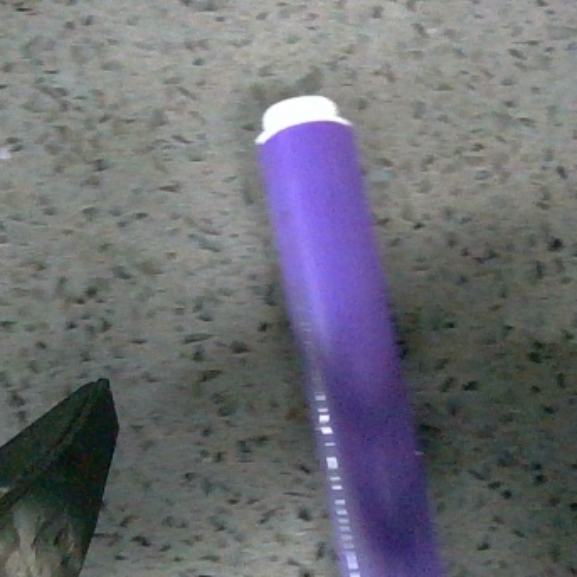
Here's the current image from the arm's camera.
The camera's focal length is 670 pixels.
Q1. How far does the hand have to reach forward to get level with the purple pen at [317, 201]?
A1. 0.4 in

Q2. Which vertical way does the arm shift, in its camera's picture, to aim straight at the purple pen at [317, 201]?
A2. Up

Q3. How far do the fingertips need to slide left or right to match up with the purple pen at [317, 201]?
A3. 0.4 in to the left

